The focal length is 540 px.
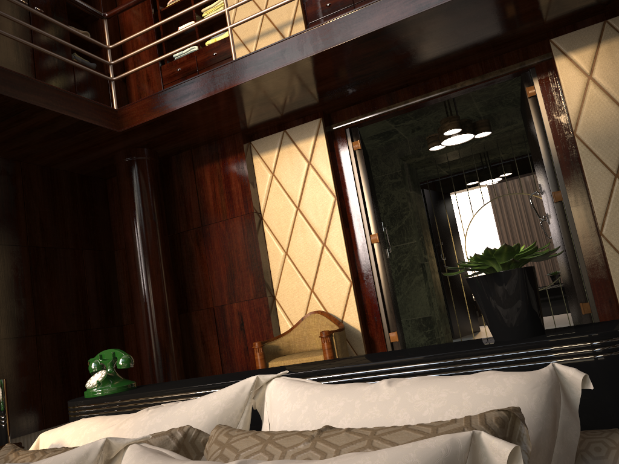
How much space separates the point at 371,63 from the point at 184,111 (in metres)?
1.21

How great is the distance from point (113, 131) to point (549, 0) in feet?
8.89

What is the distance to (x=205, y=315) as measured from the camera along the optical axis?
394 centimetres

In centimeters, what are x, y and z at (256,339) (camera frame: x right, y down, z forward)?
(-37, 75, 375)

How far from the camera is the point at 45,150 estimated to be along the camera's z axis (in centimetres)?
365

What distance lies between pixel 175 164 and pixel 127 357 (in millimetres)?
2754

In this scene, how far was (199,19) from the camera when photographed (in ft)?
14.8

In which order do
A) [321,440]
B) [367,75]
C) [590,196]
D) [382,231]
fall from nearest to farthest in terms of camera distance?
[321,440] → [590,196] → [367,75] → [382,231]

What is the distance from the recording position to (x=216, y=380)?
1422 mm

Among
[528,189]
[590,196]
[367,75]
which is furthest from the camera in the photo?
[528,189]

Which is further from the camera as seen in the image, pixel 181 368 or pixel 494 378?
pixel 181 368

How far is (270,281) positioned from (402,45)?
1806 mm

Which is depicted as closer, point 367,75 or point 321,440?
point 321,440

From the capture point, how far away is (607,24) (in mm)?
3034

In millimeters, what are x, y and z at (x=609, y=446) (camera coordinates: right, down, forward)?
(463, 331, 826)

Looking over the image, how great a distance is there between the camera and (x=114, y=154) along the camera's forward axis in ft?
12.9

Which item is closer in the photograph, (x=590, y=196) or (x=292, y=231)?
(x=590, y=196)

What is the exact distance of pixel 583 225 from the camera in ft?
10.3

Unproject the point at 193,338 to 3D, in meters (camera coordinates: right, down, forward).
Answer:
(-0.86, 0.79, 3.98)

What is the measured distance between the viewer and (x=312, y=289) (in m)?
3.71

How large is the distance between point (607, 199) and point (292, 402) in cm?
264

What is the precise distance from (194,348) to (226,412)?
2997mm

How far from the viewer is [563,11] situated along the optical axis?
117 inches
